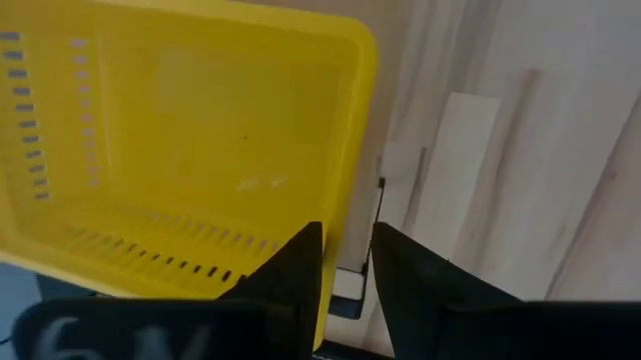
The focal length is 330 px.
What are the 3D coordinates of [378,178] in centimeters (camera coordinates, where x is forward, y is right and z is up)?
(31.3, 5.3, 0.4)

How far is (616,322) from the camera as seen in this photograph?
0.04 metres

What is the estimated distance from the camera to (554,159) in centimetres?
27.3

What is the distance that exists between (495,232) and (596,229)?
82 mm

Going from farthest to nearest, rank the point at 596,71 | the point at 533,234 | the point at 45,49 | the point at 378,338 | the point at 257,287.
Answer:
1. the point at 378,338
2. the point at 533,234
3. the point at 596,71
4. the point at 45,49
5. the point at 257,287

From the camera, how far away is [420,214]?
316 mm

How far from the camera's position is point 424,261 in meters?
0.08

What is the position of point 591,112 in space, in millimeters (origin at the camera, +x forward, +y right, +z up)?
(255, 214, 56)

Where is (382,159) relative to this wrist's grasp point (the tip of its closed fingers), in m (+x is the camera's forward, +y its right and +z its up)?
(0.196, 0.045, 0.041)

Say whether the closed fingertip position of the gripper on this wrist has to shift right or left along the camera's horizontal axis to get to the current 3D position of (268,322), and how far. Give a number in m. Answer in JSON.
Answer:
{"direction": "left", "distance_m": 0.016}

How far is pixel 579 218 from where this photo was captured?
28.4 centimetres

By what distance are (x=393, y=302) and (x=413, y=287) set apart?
0.055 feet

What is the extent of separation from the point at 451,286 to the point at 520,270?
1.003ft

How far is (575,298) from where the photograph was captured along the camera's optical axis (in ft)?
1.02

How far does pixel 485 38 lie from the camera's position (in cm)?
25.4

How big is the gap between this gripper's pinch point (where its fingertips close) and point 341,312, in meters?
0.06

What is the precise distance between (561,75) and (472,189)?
113 mm

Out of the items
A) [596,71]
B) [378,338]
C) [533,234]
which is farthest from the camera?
[378,338]

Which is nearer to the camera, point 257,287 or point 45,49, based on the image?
point 257,287

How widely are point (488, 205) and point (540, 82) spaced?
11.2cm

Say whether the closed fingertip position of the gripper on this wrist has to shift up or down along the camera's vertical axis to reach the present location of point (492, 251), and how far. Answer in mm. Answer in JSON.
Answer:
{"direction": "down", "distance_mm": 47}

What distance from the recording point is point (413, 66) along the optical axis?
273mm

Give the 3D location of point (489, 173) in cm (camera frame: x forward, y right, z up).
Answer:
(28.8, 14.9, 0.9)

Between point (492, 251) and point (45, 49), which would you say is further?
point (492, 251)

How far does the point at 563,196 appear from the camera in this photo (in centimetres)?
28.1
